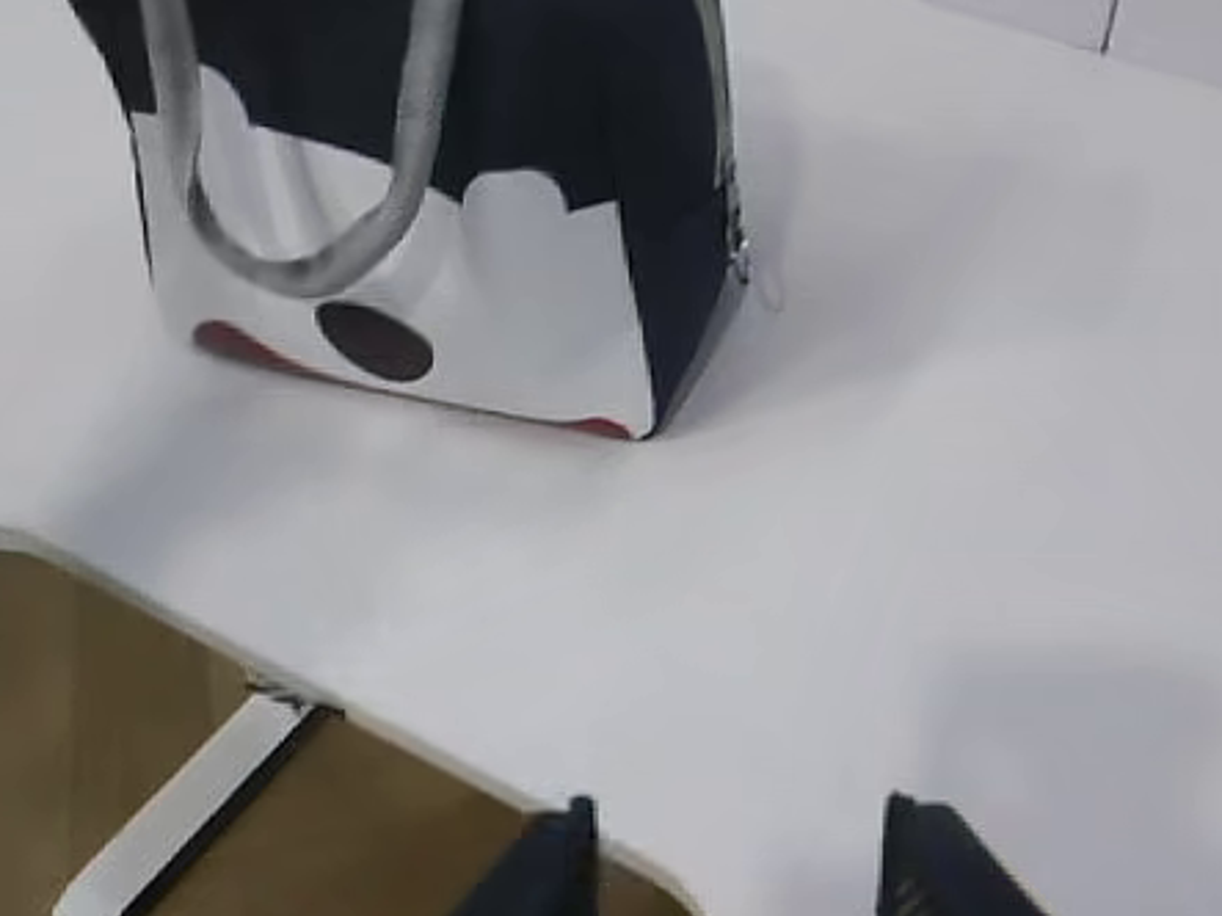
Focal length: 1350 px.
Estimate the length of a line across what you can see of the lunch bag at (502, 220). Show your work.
True size ≈ 25.9 cm
Edges: (142, 220), (746, 220)
Size in the image = 746 - 142 = 604 px
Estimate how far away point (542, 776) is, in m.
0.491
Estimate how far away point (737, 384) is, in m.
0.618
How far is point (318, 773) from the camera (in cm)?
146.9
